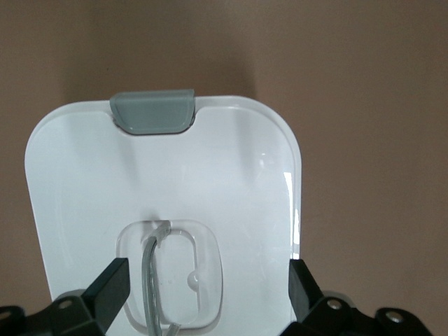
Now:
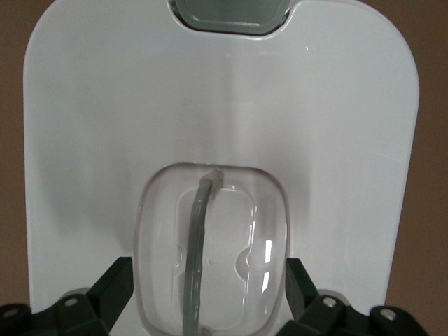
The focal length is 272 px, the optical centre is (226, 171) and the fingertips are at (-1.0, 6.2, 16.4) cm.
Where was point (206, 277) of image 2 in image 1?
[168, 292]
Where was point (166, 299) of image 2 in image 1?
[144, 307]
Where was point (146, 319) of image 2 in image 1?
[133, 320]
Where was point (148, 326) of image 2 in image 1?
[135, 325]
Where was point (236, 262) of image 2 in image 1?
[187, 281]
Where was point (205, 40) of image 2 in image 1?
[140, 141]
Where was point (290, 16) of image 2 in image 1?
[195, 119]
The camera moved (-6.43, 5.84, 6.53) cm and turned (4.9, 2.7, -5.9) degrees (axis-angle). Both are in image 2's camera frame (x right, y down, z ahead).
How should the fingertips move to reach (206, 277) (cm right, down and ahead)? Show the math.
Match in image 1: (168, 292)
Lens distortion: small
Corrected for the turn = (168, 292) rotated by (-4.9, -2.7, 5.9) degrees = (138, 315)
Parallax in x = 138 - 206 = -68 px
Pixels from centre = 138 - 226 = -88 px
Depth = (focal length × move right - pixels from centre × move ahead) / parallax = (272 × (-6.43) - (-88) × 6.53) / (-68) = (-1748.96 - (-574.64)) / (-68) = -1174.32 / (-68) = 17.3 cm
Right of the camera = (x - centre x) × depth / focal length = (206 - 226) × 17.3 / 272 = -1.3 cm
Down from the camera = (y - centre y) × depth / focal length = (277 - 171) × 17.3 / 272 = 6.7 cm
From the fingertips = (right, down, depth) - fingertips = (-1.3, 6.7, 17.3) - (-1.0, 6.2, 16.4) = (-0.3, 0.5, 0.9) cm
Is that point where the fingertips would close? maybe
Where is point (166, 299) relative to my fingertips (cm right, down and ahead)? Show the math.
Match in image 1: (144, 307)
Lens distortion: small
Corrected for the turn = (144, 307) rotated by (-4.9, -2.7, 5.9) degrees = (110, 329)
Parallax in x = 110 - 166 = -56 px
Pixels from centre = 110 - 226 = -116 px
Depth = (focal length × move right - pixels from centre × move ahead) / parallax = (272 × (-6.43) - (-116) × 6.53) / (-56) = (-1748.96 - (-757.48)) / (-56) = -991.48 / (-56) = 17.7 cm
Right of the camera ≈ -3.9 cm
Down from the camera ≈ 8.5 cm
From the fingertips = (right, down, depth) - fingertips = (-3.9, 8.5, 17.7) - (-1.0, 6.2, 16.4) = (-2.9, 2.3, 1.3) cm
Is that point where the fingertips would close? no
